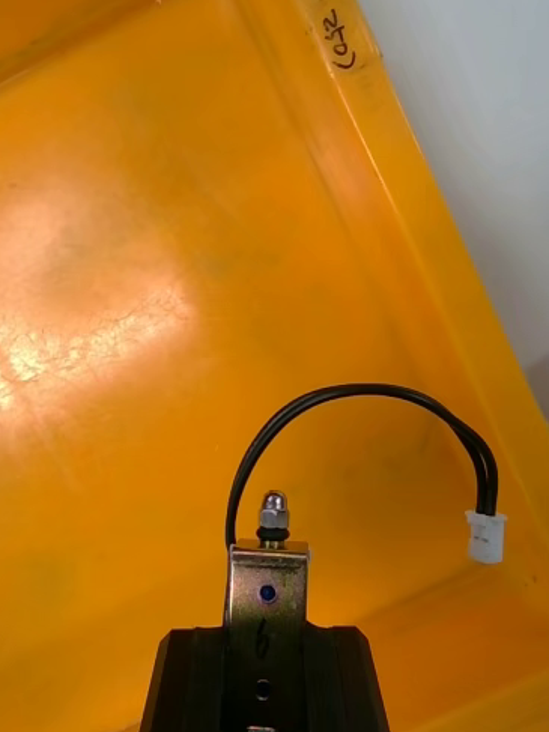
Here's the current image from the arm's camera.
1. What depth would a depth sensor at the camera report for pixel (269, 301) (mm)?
246mm.
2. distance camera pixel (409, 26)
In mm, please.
235mm.
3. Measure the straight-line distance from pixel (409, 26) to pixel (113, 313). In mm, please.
166mm.
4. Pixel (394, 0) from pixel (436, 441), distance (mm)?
180mm.
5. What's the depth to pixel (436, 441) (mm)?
253mm.
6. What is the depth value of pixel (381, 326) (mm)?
247mm.
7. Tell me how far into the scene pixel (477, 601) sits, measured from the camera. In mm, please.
240mm.
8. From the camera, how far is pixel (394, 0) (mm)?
234mm.
